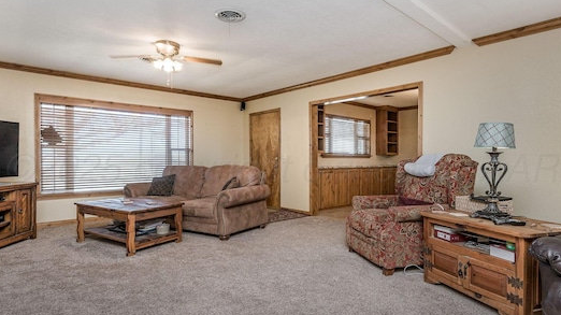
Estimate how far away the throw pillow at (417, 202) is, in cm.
344.8
